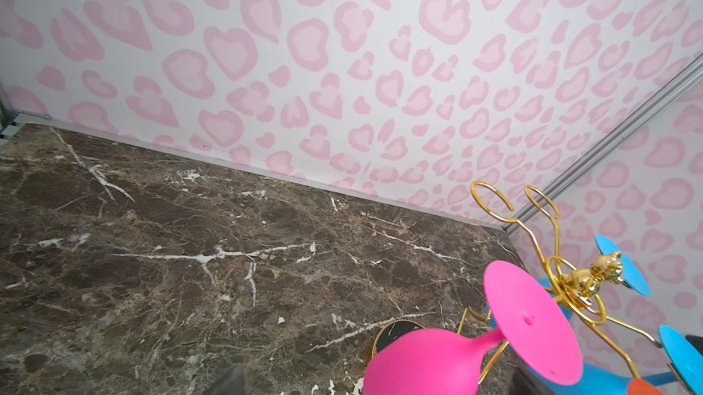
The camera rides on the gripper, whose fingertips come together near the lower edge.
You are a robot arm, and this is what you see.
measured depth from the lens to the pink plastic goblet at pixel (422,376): 21.7 cm.
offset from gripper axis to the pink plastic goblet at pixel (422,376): 3.9 cm to the right and 10.9 cm down.
